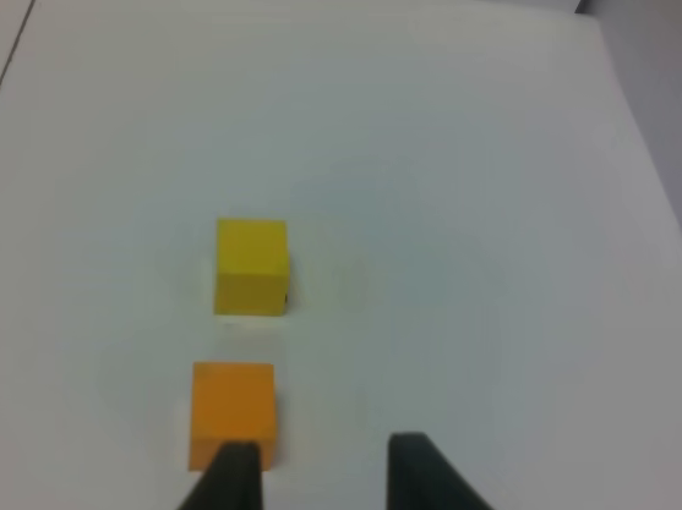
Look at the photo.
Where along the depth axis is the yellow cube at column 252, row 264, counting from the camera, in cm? 40.6 centimeters
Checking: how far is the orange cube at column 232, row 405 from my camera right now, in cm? 35.5 centimeters
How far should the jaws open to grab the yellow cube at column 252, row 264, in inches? 1.6 inches
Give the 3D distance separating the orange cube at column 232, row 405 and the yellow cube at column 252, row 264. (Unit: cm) 8.6 centimeters
